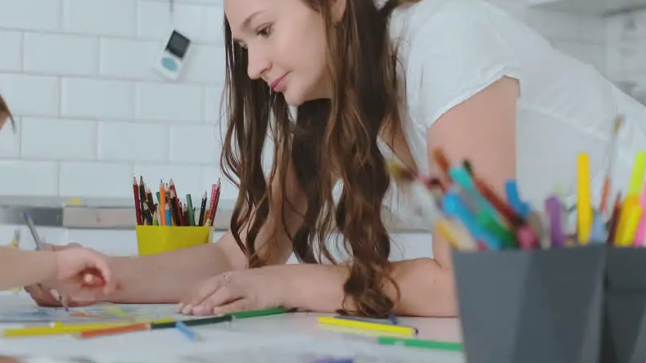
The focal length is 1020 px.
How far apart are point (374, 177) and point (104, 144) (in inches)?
60.0

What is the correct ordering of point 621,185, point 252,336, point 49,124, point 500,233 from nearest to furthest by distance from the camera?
point 500,233
point 252,336
point 621,185
point 49,124

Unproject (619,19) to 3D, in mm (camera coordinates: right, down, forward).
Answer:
(996, -549, 3514)

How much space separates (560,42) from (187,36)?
135 centimetres

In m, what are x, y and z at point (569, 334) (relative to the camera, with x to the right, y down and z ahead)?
(0.15, 0.09, 0.63)

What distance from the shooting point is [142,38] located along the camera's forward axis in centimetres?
270

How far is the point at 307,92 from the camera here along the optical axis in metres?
1.38

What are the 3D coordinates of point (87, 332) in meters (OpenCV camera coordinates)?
(-0.20, 0.13, 0.87)

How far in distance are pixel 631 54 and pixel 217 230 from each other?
1.82m

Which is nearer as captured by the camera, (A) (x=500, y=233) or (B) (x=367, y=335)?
(A) (x=500, y=233)

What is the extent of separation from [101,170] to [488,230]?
6.93 feet

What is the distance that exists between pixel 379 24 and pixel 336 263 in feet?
1.05

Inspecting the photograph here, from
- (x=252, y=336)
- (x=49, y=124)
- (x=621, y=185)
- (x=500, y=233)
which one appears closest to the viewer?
(x=500, y=233)

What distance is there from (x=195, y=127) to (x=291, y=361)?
6.85 feet

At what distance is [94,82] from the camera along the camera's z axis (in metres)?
2.62

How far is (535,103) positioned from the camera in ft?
4.30

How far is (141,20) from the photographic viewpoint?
2.69 meters

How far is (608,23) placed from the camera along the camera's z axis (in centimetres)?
355

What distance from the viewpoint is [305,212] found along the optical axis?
149 centimetres

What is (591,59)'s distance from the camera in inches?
139

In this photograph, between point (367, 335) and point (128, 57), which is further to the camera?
point (128, 57)

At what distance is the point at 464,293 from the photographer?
65 cm

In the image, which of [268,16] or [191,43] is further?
[191,43]
